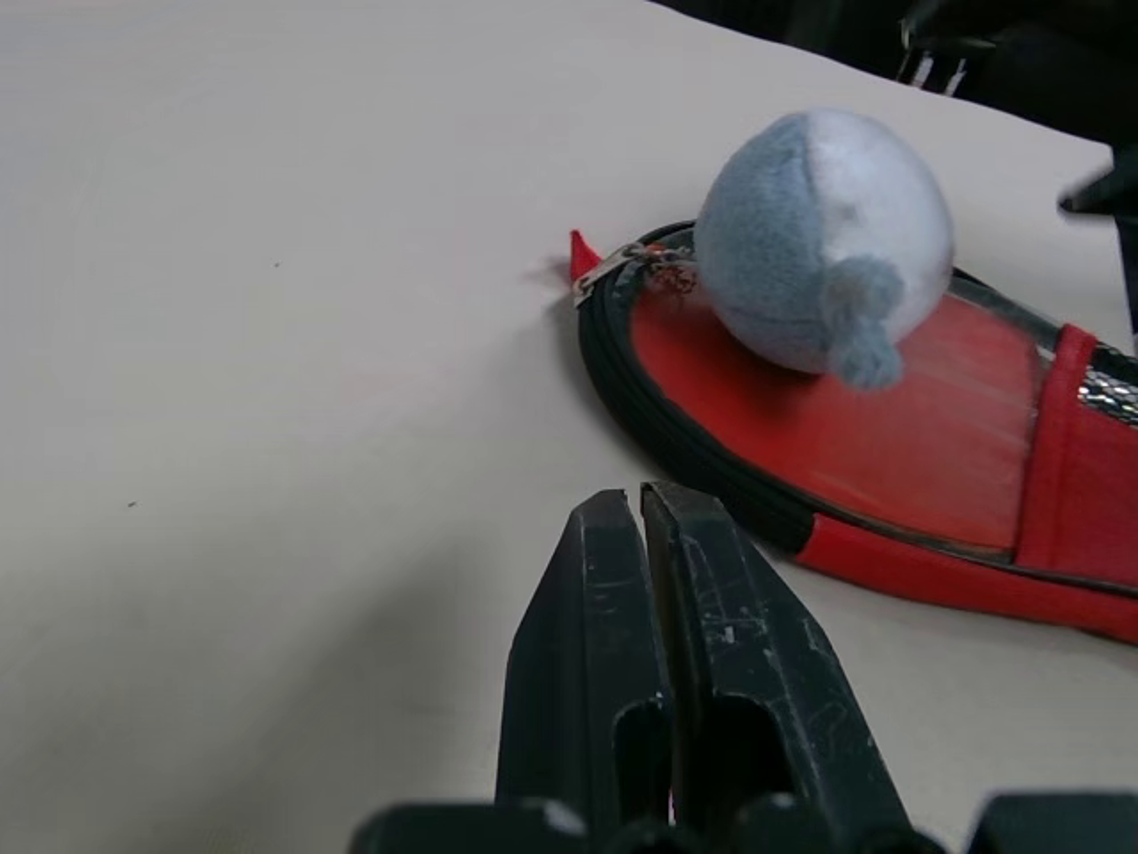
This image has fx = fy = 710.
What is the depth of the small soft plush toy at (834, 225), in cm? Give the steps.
Real span ≈ 6.9 cm
Endpoints: (767, 356), (885, 129)
Span in pixels = √((885 - 767)² + (356 - 129)²) = 256 px
Distance from the camera = focal length · real span / span in pixels = 710 · 6.9 / 256 = 19.1 cm
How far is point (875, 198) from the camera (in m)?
0.180
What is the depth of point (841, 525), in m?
0.174
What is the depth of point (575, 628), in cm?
6.6
